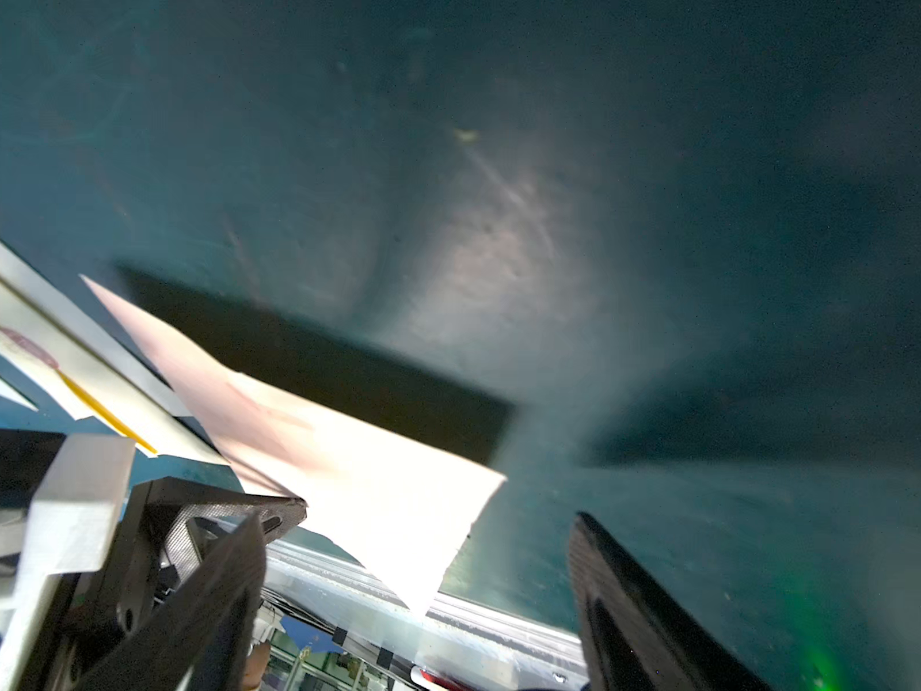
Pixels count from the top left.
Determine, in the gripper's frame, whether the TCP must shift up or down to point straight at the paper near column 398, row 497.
down

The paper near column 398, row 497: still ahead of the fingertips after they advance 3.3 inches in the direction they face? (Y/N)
N

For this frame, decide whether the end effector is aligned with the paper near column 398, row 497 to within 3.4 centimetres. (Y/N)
N

